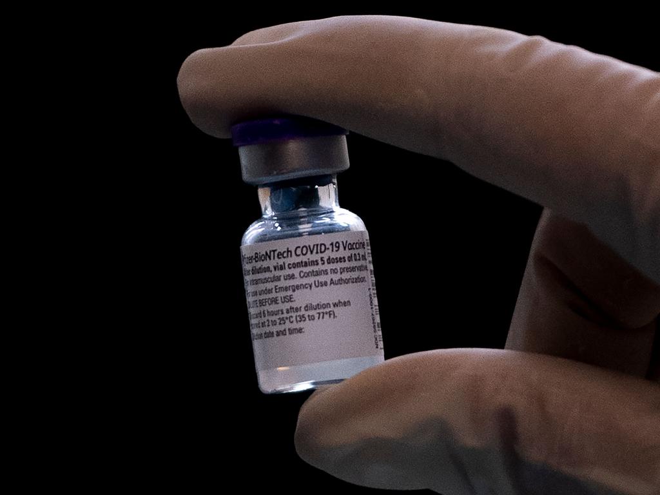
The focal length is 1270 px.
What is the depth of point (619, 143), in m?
0.137
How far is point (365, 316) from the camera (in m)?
0.164
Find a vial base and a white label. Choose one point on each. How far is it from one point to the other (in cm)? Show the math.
Vial base: at (312, 374), depth ~ 16.6 cm
White label: at (312, 300), depth ~ 16.0 cm
Gap across the image ~ 1.0 cm
Depth gap = 16.6 - 16.0 = 0.6 cm
Total distance = sqrt(gap across the image**2 + depth gap**2) = sqrt(1.0**2 + 0.6**2) = 1.2 cm
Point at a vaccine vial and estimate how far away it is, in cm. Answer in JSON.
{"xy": [305, 258], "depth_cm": 16.0}
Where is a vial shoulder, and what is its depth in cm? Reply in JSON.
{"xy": [301, 225], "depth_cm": 17.2}
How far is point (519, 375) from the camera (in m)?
0.155
